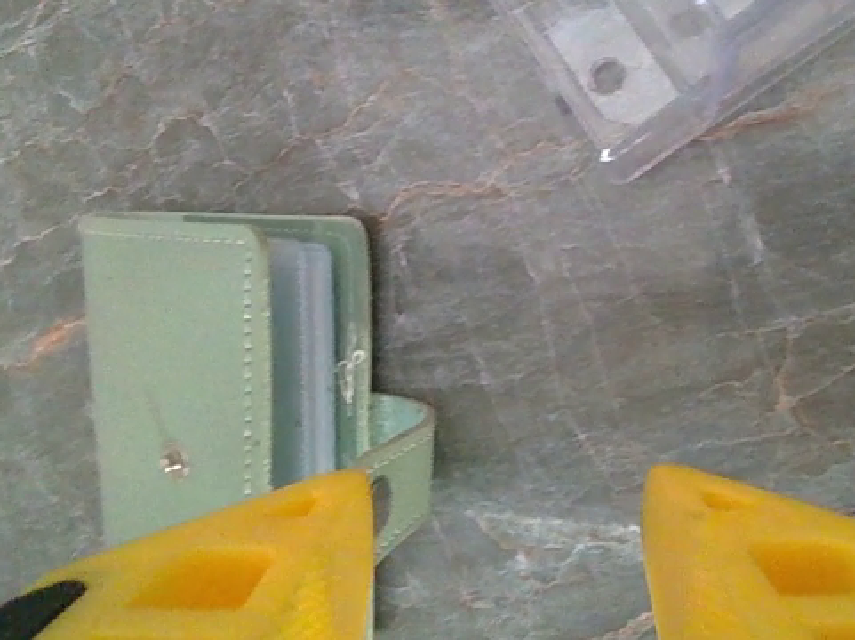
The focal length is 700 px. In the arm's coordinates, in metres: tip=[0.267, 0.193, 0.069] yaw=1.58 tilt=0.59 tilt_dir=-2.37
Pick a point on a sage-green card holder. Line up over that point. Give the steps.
Sage-green card holder: pixel (176, 281)
Spot straight below the gripper: (613, 398)
Gap right in the image ≈ -0.089 m
Gap up in the image ≈ 0.024 m
Image right, in the arm's axes = (cos(yaw), sin(yaw)) = (cos(1.58), sin(1.58)) = (-0.009, 1.000)
Image up, in the arm's axes = (-sin(yaw), cos(yaw)) = (-1.000, -0.009)
Move = gap right × image right + gap up × image up = -0.089 × (-0.009, 1.000) + 0.024 × (-1.000, -0.009) = (-0.023, -0.089) m
Target = tip + move = (0.267, 0.193) + (-0.023, -0.089) = (0.244, 0.104) m
Length of the move = √((-0.023)² + (-0.089)²) = 0.092 m
Already lined up (within 0.02 m)? 0.092 ≥ 0.02, so no
